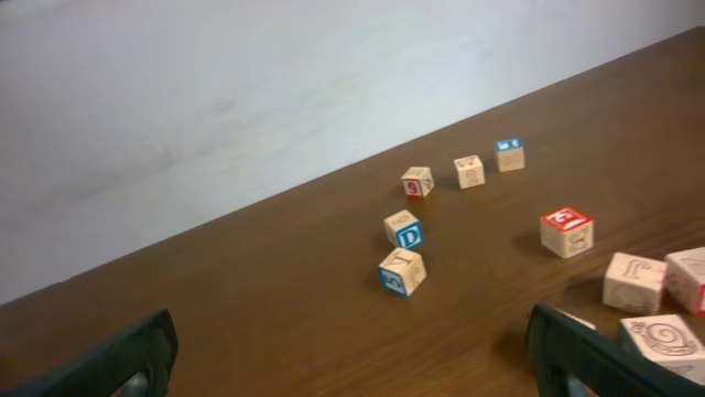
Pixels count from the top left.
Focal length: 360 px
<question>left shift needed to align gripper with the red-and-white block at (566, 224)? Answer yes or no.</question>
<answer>no</answer>
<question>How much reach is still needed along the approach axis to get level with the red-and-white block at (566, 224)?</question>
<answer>around 20.0 cm</answer>
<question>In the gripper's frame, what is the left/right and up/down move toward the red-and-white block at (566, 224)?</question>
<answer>right by 18.7 cm, down by 8.5 cm</answer>
